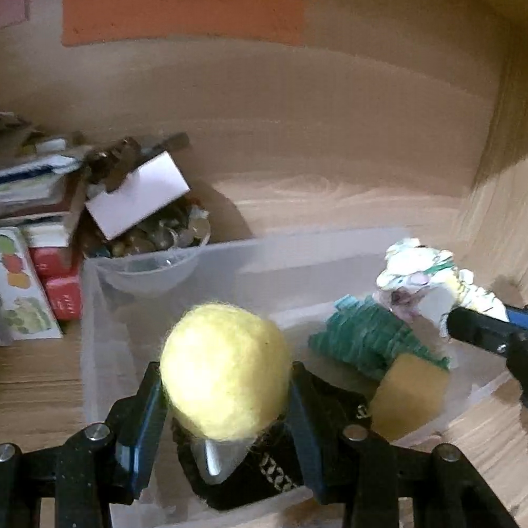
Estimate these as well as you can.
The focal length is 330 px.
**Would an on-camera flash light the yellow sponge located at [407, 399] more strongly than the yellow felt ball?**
No.

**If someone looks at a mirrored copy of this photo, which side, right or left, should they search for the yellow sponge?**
Left.

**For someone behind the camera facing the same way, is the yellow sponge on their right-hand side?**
Yes.

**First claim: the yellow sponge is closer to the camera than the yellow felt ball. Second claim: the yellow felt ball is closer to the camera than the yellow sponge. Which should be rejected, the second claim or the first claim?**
The first claim.

